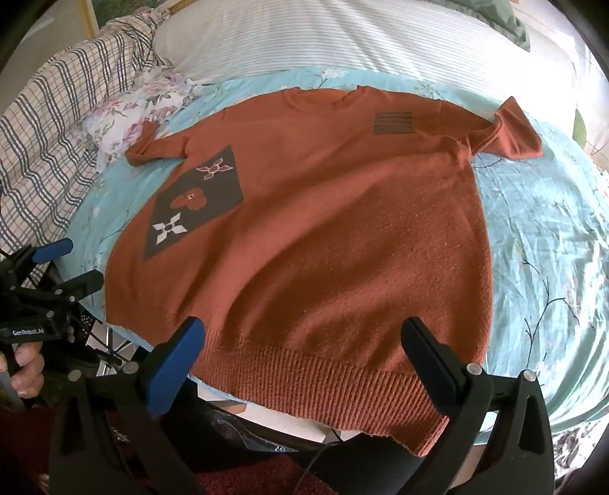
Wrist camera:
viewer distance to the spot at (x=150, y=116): 19 inches
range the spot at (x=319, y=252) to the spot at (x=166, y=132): 23 inches
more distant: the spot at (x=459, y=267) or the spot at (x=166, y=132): The spot at (x=166, y=132)
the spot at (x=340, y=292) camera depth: 6 inches
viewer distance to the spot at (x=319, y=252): 7 inches
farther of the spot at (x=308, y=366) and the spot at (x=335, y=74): The spot at (x=335, y=74)
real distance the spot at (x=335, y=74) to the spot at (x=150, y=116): 21 inches
